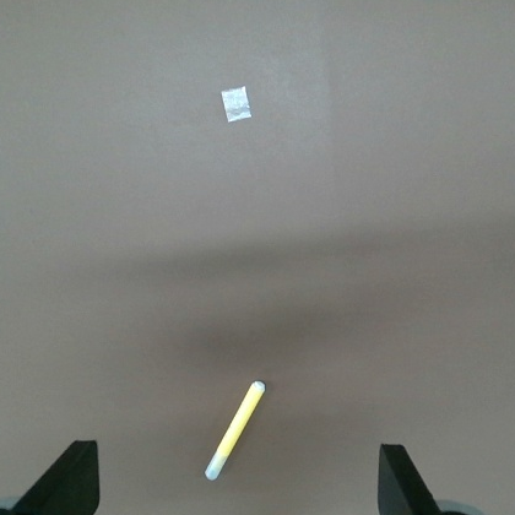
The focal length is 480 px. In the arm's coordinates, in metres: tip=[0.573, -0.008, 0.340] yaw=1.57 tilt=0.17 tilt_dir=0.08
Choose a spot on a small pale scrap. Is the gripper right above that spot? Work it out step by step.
Small pale scrap: pixel (234, 97)
Spot straight below the gripper: (255, 250)
Offset right in the picture ≈ -0.015 m
Offset up in the picture ≈ 0.152 m
Picture right, in the arm's axes = (cos(yaw), sin(yaw)) = (cos(1.57), sin(1.57)) = (0.001, 1.000)
Picture up, in the arm's axes = (-sin(yaw), cos(yaw)) = (-1.000, 0.001)
Move = offset right × picture right + offset up × picture up = -0.015 × (0.001, 1.000) + 0.152 × (-1.000, 0.001) = (-0.152, -0.015) m
Goal = tip + move = (0.573, -0.008) + (-0.152, -0.015) = (0.421, -0.023) m
Length of the move = √((-0.152)² + (-0.015)²) = 0.153 m
Lined up (within 0.02 m)? 0.153 ≥ 0.02, so no
